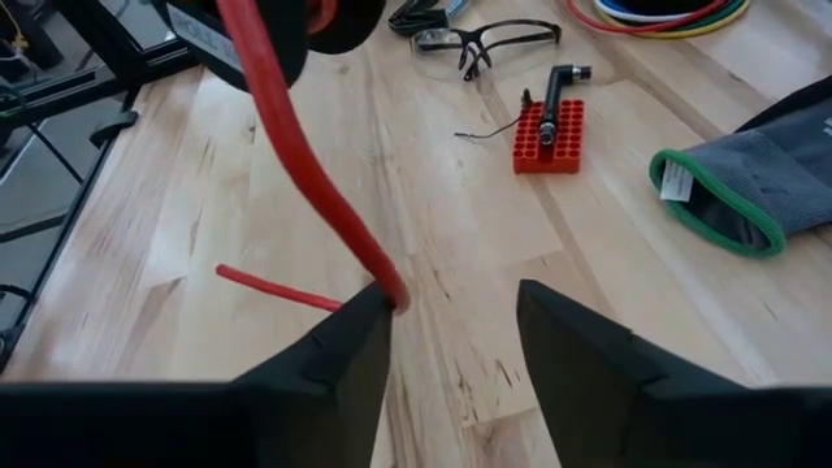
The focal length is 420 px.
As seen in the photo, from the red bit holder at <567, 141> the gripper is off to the left.
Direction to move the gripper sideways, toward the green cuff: right.
